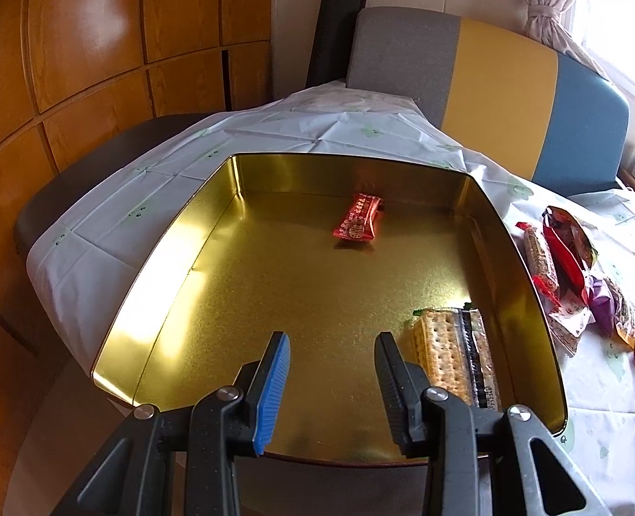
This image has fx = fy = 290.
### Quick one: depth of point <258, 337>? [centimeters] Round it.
It's 20 cm away.

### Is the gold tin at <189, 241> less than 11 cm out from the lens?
no

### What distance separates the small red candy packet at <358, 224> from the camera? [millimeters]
About 265 mm.

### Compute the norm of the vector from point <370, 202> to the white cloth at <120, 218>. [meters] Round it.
That's roughly 0.32 m.

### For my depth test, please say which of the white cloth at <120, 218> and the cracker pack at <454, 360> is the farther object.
The white cloth is more distant.

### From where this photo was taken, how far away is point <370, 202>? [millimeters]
288 mm from the camera.

